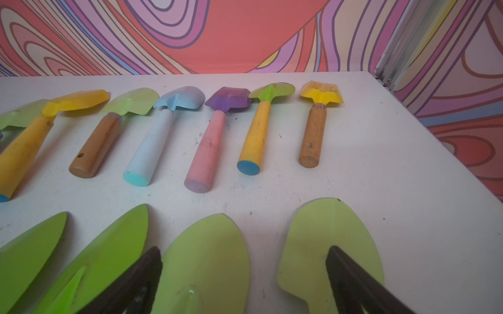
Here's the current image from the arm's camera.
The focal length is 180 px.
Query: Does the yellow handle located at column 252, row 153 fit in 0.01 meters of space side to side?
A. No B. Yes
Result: A. No
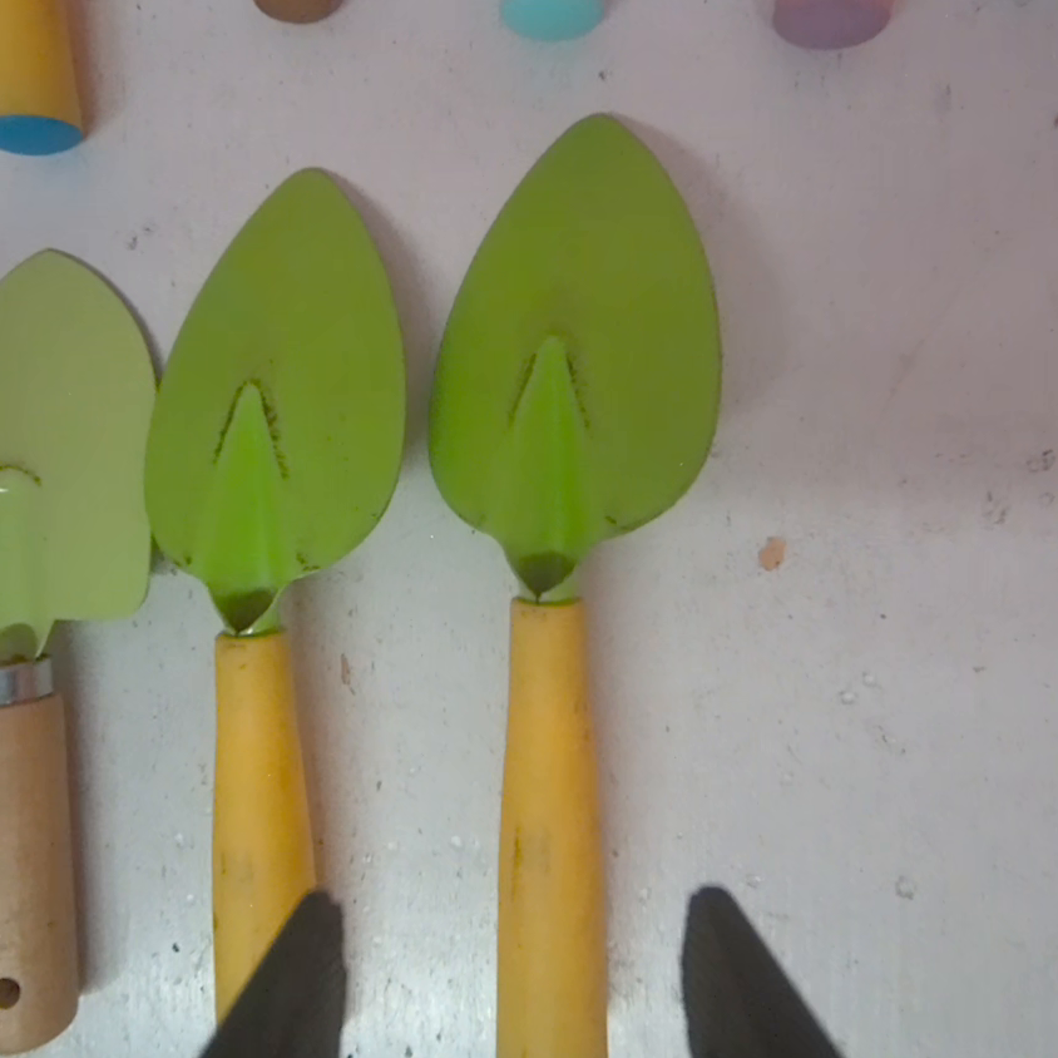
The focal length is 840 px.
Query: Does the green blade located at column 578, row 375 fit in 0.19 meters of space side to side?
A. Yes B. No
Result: A. Yes
